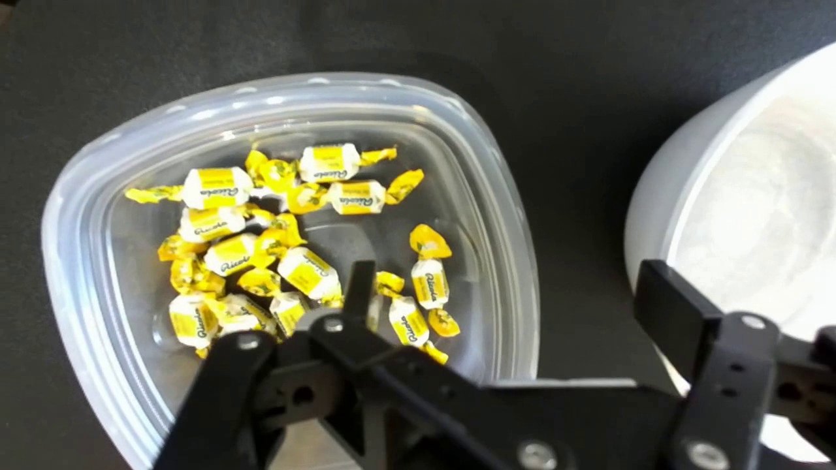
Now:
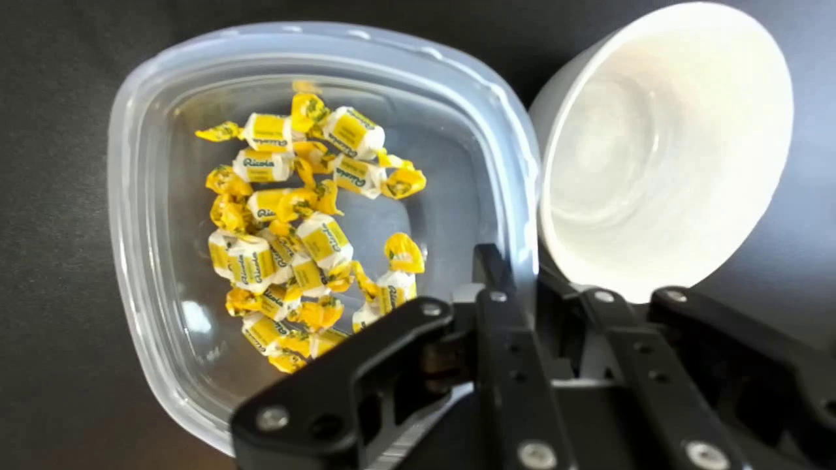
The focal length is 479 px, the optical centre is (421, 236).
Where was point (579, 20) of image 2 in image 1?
[734, 55]
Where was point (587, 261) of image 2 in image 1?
hidden
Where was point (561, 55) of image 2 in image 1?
[703, 99]
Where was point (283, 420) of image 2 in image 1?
on the gripper
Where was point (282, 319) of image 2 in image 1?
hidden
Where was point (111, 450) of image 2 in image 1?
out of view
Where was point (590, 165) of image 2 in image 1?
[731, 244]
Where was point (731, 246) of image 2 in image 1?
out of view
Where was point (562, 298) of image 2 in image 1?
on the gripper
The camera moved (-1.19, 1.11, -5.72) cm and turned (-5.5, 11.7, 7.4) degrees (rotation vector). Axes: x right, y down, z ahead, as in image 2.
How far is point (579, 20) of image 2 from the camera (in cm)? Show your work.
In image 1: (734, 55)
Lens distortion: small
Corrected for the turn = (734, 55) rotated by (5.5, -11.7, -7.4) degrees = (593, -10)
Shift in y = -10 - 20 = -30 px
Pixels from centre = -10 - 236 = -246 px
Depth = (focal length * move down - pixels from centre * move ahead) / shift = (479 * 1.11 - (-246) * (-5.72)) / (-30) = (531.69 - 1407.12) / (-30) = -875.43 / (-30) = 29.2 cm
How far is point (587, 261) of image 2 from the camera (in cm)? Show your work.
In image 1: hidden, so can't triangulate
Depth: about 30.2 cm
